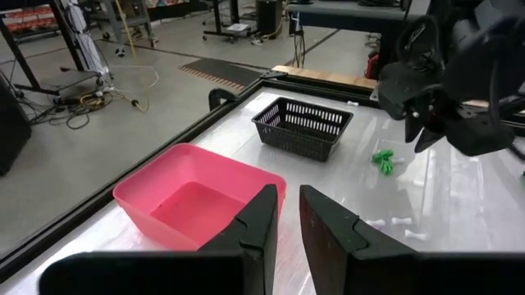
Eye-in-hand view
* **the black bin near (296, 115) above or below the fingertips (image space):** above
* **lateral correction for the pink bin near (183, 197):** left: 13.3 cm
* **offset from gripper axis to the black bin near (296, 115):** right: 5.2 cm, down: 6.4 cm
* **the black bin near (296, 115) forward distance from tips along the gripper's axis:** 43.4 cm
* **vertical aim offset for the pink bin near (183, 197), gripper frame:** down: 14.6 cm
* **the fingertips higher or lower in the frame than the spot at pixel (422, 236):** higher
